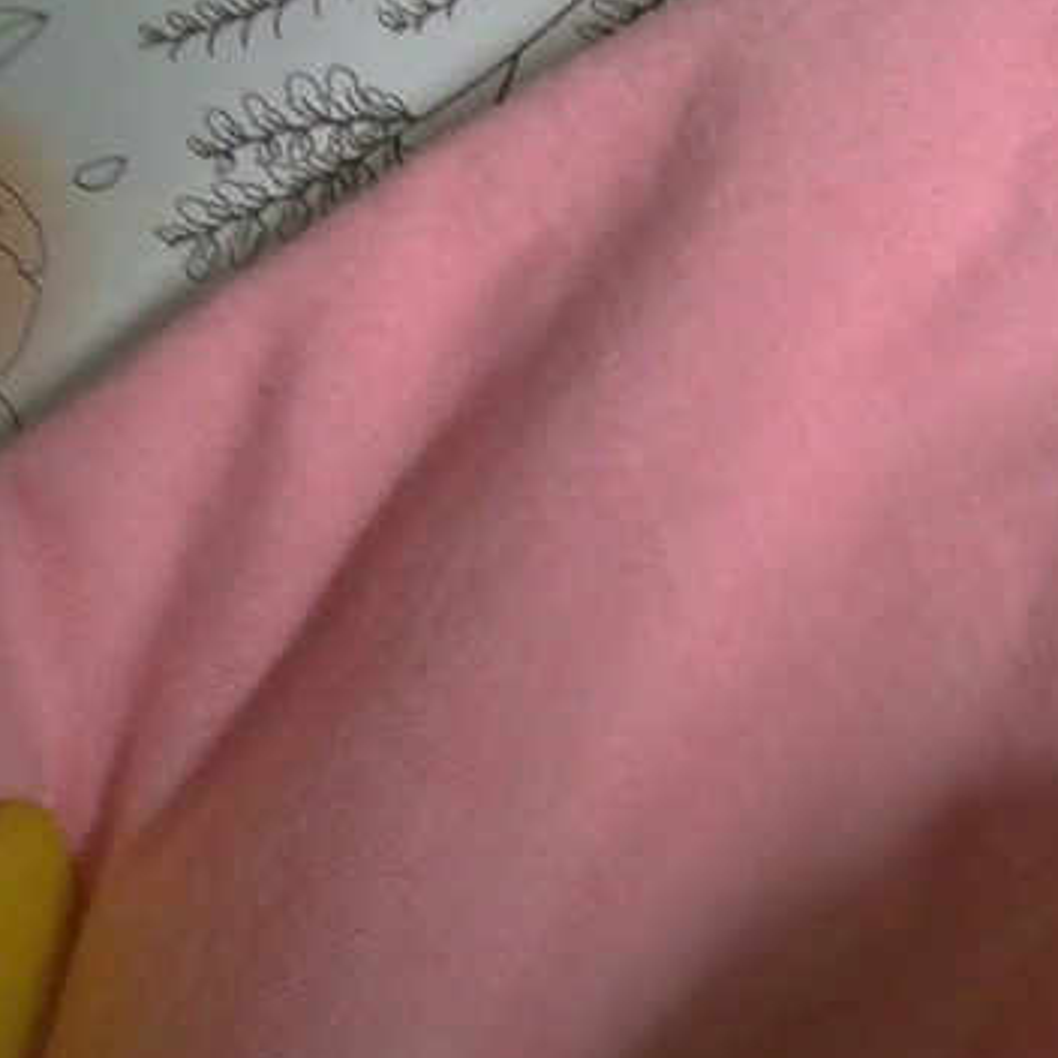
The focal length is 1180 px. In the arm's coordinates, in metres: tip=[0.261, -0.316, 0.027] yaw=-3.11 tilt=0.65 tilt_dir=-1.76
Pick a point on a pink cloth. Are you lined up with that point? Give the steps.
Pink cloth: at (683, 641)
Spot straight below the gripper: (647, 849)
Gap right in the image ≈ 0.004 m
Gap up in the image ≈ 0.017 m
Image right, in the arm's axes = (cos(yaw), sin(yaw)) = (cos(-3.11), sin(-3.11)) = (-1.000, -0.032)
Image up, in the arm's axes = (-sin(yaw), cos(yaw)) = (0.032, -1.000)
Move = gap right × image right + gap up × image up = 0.004 × (-1.000, -0.032) + 0.017 × (0.032, -1.000) = (-0.003, -0.017) m
Target = tip + move = (0.261, -0.316) + (-0.003, -0.017) = (0.258, -0.333) m
Distance to move = √((-0.003)² + (-0.017)²) = 0.017 m
Lined up (within 0.02 m)? 0.017 < 0.02, so yes
